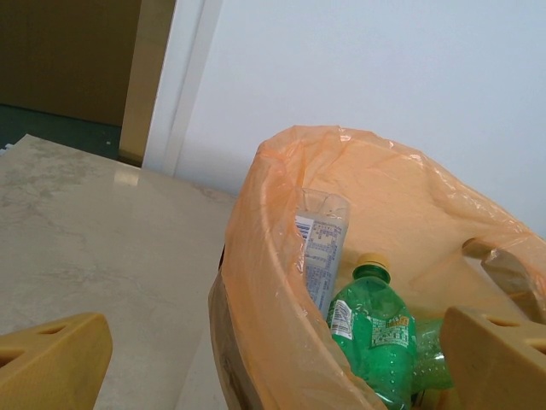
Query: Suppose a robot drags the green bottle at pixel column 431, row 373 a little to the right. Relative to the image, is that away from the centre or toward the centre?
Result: Away from the centre.
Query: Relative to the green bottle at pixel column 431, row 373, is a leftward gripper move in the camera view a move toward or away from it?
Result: Away from.
